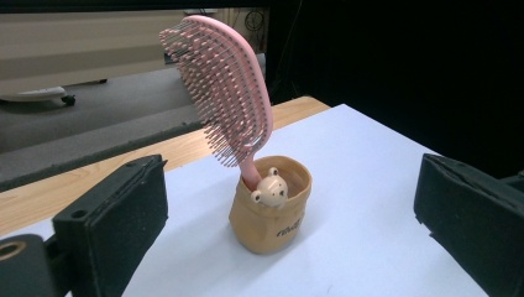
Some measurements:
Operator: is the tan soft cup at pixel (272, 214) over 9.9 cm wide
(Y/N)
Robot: N
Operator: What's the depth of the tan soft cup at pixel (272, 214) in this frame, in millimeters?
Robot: 255
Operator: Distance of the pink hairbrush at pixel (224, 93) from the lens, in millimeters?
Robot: 201
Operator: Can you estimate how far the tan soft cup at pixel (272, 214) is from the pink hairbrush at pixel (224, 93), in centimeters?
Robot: 12.4
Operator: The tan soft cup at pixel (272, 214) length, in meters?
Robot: 0.108
